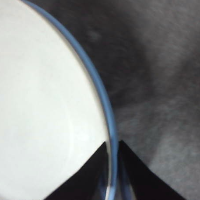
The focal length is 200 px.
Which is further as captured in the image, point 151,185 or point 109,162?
point 109,162

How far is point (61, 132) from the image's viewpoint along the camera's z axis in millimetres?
152

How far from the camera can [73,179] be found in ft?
0.264

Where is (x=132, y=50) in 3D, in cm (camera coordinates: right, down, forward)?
(2.2, -3.3, 13.0)

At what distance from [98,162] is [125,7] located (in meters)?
0.096

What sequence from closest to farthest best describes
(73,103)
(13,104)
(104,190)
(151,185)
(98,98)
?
(151,185) → (104,190) → (98,98) → (73,103) → (13,104)

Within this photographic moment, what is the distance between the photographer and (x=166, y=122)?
0.130m

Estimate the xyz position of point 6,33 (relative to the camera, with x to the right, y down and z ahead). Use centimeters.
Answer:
(-6.9, -4.9, 15.1)

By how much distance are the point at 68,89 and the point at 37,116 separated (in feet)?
0.125

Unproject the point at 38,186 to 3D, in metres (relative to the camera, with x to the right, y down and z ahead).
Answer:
(-0.052, 0.073, 0.170)

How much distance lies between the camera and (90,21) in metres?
0.138

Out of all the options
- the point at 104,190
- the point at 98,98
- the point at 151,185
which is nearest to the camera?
the point at 151,185

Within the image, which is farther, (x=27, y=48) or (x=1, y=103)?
(x=1, y=103)

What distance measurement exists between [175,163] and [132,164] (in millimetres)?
59

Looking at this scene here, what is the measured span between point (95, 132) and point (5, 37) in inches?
3.84

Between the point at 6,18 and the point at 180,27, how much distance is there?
0.119m

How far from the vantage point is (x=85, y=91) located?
133 millimetres

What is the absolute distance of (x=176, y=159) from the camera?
5.21 inches

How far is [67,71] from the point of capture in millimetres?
137

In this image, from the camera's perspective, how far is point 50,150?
0.524ft

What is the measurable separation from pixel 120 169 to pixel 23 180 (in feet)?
0.359

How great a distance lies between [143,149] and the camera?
14.1 centimetres

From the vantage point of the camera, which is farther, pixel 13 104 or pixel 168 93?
pixel 13 104
